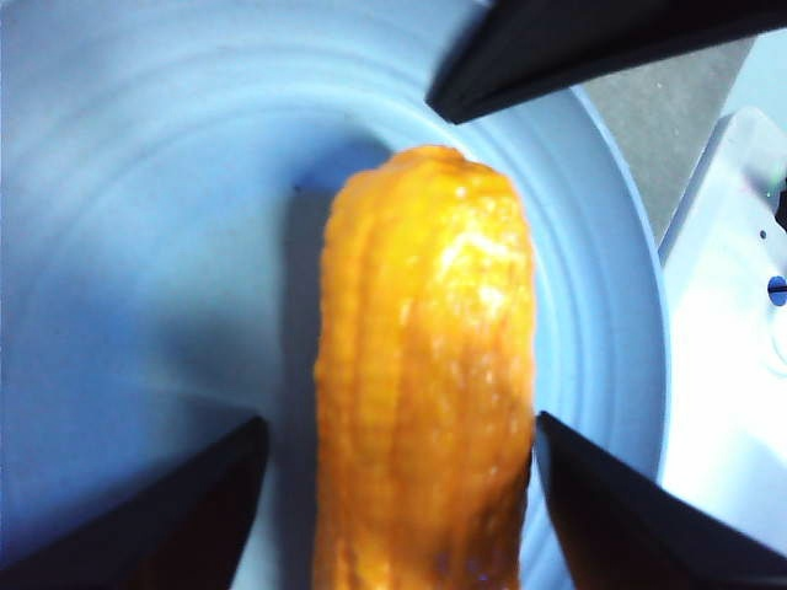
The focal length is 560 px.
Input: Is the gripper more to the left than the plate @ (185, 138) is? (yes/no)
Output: no
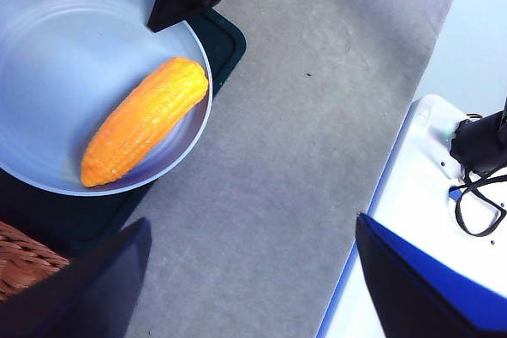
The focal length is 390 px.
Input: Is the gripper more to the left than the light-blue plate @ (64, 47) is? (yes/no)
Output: no
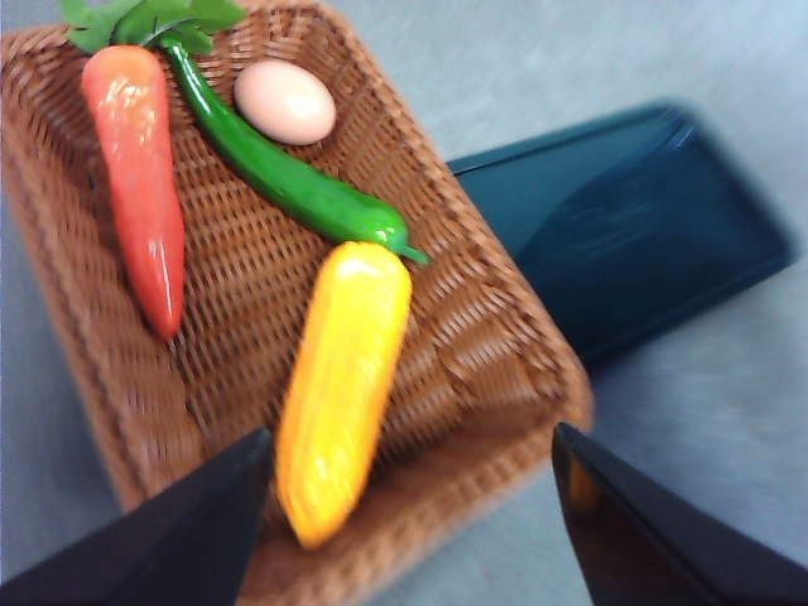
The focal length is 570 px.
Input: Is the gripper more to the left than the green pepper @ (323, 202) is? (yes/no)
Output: no
